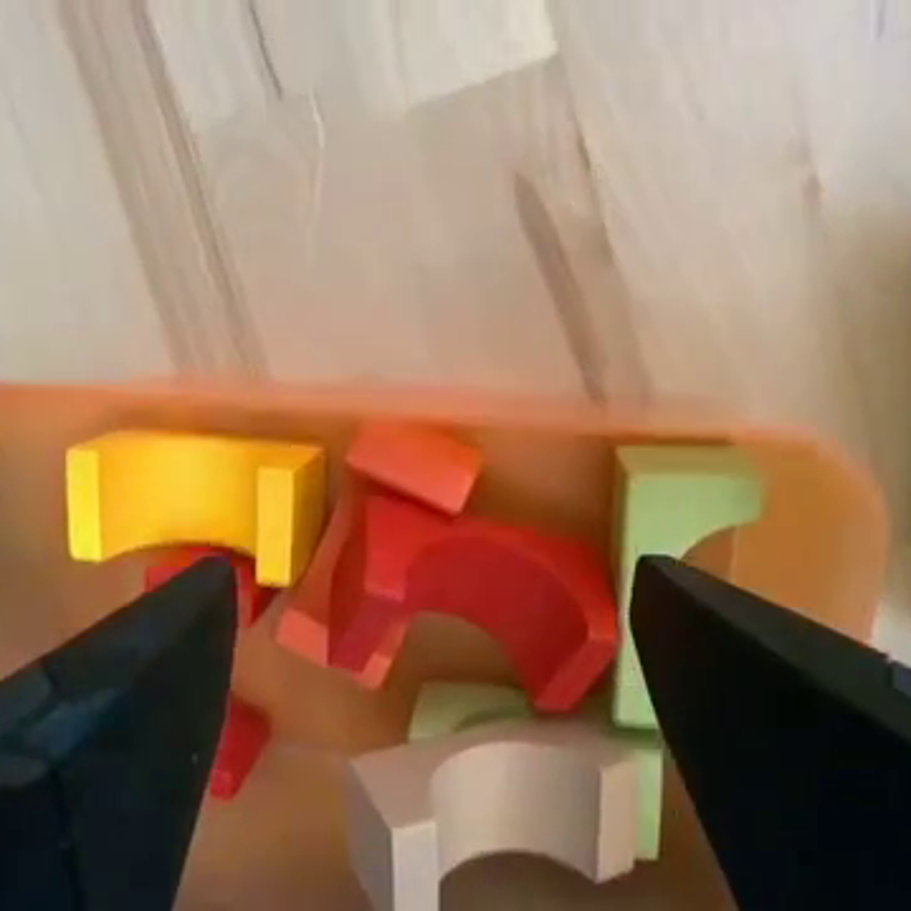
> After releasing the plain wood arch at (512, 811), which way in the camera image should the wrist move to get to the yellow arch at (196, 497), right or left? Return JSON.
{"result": "left"}
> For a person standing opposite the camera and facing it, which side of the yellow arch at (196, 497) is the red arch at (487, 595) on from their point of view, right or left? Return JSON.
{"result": "left"}
